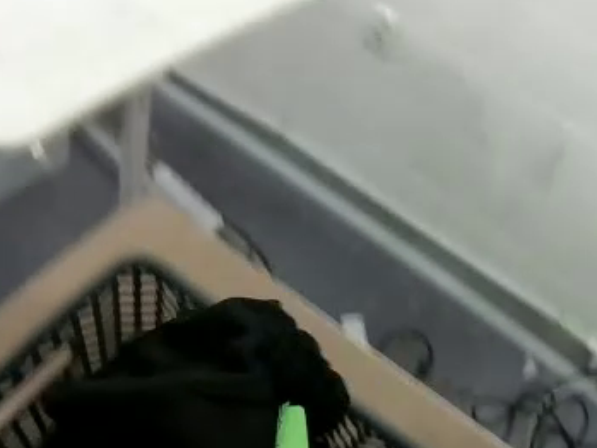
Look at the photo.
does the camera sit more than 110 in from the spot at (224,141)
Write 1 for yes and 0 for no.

0

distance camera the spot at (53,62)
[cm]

approx. 67.7 cm

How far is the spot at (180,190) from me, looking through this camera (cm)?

approx. 170.5 cm

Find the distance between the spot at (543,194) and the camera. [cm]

approx. 145.2 cm

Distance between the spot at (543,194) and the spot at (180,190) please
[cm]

approx. 96.2 cm

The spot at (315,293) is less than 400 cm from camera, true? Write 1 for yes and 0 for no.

1

